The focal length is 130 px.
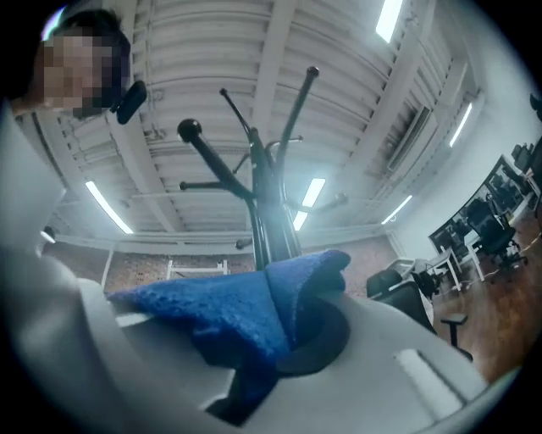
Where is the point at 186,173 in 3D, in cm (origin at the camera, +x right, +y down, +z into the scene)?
(-135.1, -63.0, 171.5)

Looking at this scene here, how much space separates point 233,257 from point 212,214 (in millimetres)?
1056

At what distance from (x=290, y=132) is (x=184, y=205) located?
2689 mm

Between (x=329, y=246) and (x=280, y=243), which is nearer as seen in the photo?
(x=280, y=243)

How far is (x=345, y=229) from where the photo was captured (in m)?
3.241

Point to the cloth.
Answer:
(246, 314)

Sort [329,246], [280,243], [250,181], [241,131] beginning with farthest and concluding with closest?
1. [329,246]
2. [250,181]
3. [241,131]
4. [280,243]

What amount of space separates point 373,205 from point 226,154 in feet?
12.380

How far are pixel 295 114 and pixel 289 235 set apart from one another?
0.604 ft

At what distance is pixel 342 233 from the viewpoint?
11.536ft

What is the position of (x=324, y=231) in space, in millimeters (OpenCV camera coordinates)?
(1303, 459, 3107)

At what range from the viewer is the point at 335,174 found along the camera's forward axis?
226.2 cm

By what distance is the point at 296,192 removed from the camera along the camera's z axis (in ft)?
8.149

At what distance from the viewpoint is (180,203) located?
7.007ft

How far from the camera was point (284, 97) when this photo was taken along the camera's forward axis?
3.934 ft

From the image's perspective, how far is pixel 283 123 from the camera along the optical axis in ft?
4.760

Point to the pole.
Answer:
(267, 225)

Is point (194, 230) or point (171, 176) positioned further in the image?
point (194, 230)

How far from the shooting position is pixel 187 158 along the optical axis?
1542mm
